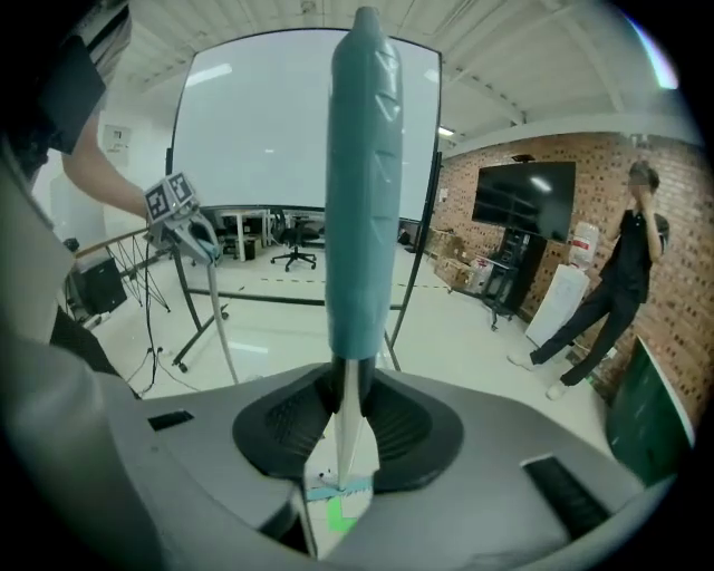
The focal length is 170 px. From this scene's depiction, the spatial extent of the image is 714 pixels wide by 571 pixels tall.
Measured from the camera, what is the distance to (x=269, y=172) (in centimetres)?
53.4

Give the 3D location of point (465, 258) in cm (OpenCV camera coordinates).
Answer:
(202.5, -45.3, 267.8)

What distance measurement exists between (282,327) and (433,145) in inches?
52.57

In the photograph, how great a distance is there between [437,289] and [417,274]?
0.461 m

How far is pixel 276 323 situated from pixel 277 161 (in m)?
1.023

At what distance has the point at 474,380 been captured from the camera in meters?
0.833

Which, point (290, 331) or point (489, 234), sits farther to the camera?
point (489, 234)

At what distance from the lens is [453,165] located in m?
2.810

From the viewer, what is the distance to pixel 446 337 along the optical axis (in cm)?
121.4

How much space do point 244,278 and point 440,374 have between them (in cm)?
203.1

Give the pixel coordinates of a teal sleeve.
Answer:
[363, 167]

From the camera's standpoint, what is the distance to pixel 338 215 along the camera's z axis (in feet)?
0.183

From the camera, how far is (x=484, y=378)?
2.767 ft

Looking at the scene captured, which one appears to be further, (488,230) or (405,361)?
(488,230)

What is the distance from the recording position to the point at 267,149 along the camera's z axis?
49.5cm

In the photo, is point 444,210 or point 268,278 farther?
point 444,210

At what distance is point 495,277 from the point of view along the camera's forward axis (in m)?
1.705

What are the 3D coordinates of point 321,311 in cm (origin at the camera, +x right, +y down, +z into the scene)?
(-25.3, 23.2, 135.9)
